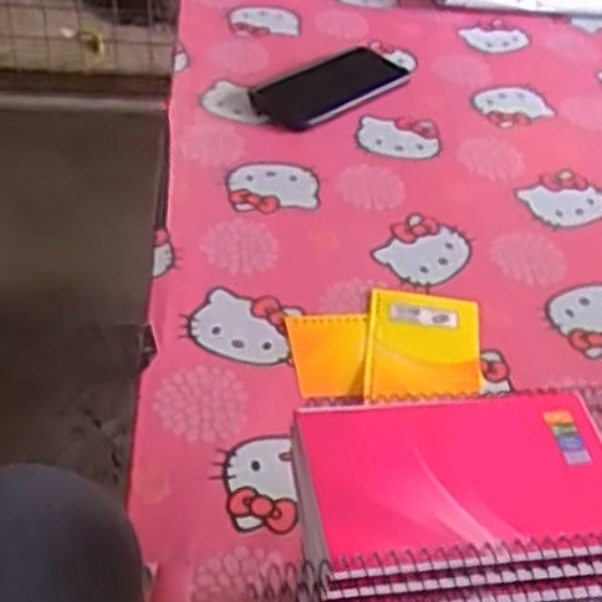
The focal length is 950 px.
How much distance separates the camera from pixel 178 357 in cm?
64.9

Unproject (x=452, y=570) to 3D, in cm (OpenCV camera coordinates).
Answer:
(5.9, 10.6, 36.4)

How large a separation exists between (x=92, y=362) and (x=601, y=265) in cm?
131.7

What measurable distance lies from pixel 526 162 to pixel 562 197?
0.195ft

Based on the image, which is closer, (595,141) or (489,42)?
(595,141)

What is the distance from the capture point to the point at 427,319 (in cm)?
70.4

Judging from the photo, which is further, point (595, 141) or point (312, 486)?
point (595, 141)

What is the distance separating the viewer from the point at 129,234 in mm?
1714

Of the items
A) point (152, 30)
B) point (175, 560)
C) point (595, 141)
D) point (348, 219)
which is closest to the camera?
point (175, 560)

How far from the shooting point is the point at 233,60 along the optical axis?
0.99 m

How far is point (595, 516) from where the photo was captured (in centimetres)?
37.8

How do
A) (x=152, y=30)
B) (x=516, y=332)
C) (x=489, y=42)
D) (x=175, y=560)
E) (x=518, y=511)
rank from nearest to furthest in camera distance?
(x=518, y=511)
(x=175, y=560)
(x=516, y=332)
(x=489, y=42)
(x=152, y=30)

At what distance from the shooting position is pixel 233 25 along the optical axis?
3.394ft

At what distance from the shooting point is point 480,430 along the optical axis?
1.346 ft

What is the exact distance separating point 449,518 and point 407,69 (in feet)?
2.29

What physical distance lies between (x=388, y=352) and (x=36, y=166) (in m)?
1.09

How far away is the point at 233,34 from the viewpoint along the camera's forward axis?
3.358ft

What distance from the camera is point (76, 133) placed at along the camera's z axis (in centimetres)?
157.7

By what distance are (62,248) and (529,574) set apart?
1.48 m

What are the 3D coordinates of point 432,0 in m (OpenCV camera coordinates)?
(0.151, -0.343, 1.103)

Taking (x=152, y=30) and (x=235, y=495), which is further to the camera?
(x=152, y=30)

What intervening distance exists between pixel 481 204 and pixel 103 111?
0.94 metres

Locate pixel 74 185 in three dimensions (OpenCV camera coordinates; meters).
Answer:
(-0.386, -0.194, 1.631)
